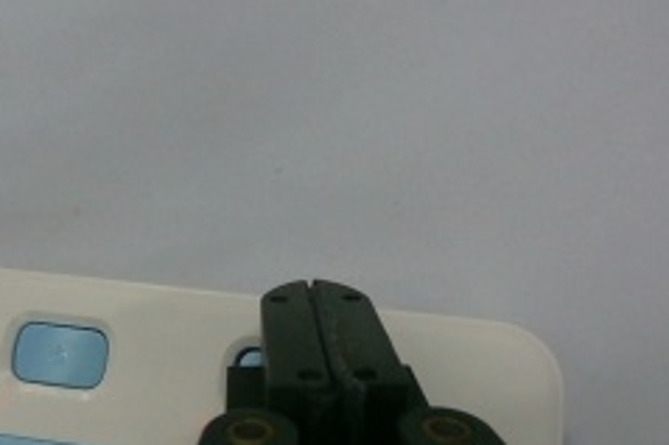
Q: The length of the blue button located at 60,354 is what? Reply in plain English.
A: I'd say 1.7 cm.
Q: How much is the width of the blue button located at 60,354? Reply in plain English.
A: Looks like 1.1 cm.
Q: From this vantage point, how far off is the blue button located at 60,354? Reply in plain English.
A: Approximately 11.4 cm.
